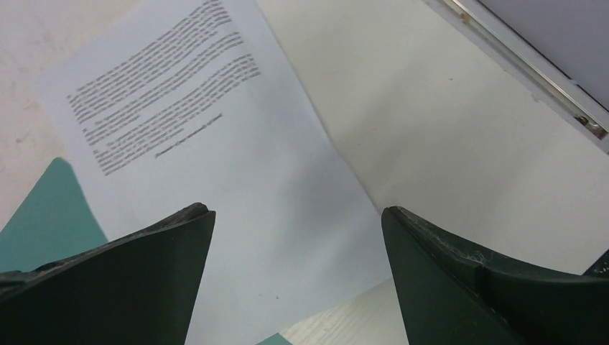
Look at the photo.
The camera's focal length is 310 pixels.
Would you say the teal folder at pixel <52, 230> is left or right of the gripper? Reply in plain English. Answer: Pretty sure it's left.
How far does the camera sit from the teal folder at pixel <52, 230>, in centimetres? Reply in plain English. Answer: About 27.4 cm.
